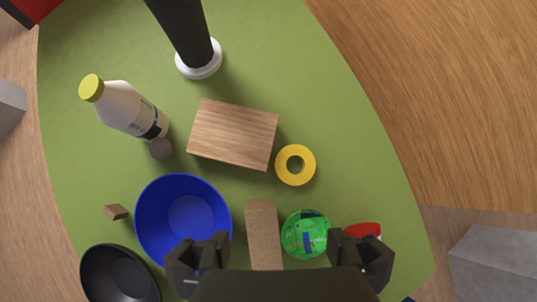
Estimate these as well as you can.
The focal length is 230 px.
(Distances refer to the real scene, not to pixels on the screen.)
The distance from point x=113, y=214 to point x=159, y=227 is 0.082 meters.
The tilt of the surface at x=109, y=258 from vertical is 51 deg.
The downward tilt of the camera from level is 81 deg.
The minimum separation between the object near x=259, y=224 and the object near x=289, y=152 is 0.037 meters.
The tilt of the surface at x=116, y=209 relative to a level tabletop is 90 deg.
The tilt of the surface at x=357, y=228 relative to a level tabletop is 90 deg.
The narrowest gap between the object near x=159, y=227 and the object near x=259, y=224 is 0.022 meters.
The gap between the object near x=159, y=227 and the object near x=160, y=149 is 0.043 meters.
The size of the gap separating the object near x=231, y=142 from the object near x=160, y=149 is 0.033 meters.
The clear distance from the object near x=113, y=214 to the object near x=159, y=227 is 0.047 meters.
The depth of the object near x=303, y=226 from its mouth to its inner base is 0.017 meters.
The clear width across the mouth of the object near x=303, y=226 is 0.083 meters.
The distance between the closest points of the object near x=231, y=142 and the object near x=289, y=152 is 0.011 meters.
